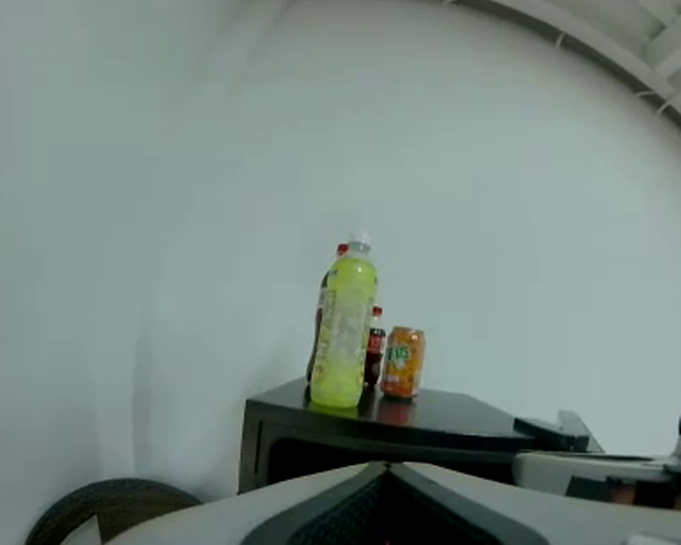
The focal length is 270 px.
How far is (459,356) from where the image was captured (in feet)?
1.957

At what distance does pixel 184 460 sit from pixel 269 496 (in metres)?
0.767

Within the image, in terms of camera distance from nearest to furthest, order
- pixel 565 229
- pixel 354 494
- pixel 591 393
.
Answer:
pixel 354 494 → pixel 591 393 → pixel 565 229

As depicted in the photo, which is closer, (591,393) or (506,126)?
(591,393)

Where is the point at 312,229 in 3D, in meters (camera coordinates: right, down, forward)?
(-0.075, -0.114, 0.724)

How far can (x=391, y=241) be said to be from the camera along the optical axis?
2.293ft

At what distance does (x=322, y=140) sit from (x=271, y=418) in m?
0.777

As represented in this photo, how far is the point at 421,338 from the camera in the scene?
1.327ft

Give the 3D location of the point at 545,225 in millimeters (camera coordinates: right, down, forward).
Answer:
(607, -172, 680)

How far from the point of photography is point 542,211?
2.280 feet

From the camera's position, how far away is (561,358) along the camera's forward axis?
1.838 ft

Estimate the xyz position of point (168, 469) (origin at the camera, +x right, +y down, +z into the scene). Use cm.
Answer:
(-50.2, 50.5, 56.2)

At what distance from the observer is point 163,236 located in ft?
2.468

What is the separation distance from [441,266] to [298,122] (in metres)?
0.622

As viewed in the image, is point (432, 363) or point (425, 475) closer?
point (425, 475)

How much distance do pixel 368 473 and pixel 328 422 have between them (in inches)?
7.12

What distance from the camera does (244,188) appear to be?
0.775m

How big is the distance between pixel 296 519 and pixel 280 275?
2.160ft

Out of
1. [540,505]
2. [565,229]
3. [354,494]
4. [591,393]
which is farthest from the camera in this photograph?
[565,229]

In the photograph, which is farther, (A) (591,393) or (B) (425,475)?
(A) (591,393)

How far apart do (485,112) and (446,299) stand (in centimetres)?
70.6

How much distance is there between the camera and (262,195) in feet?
2.508

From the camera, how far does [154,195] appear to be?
0.781m
